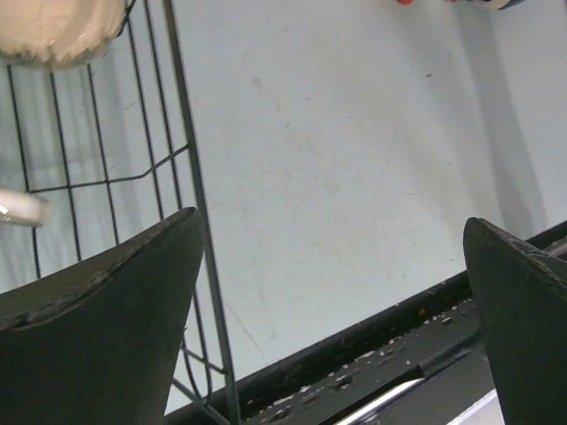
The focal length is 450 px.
[request] With the camera turning leftward, would whatever is at the centre of the current view leave the shot later or earlier than the handle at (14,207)? Return JSON.
[reply] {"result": "earlier"}
[request] Sliding the dish rack at (84,128) straight sideways out of the frame, which way is the shorter trip, right or left? Return JSON.
[reply] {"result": "left"}
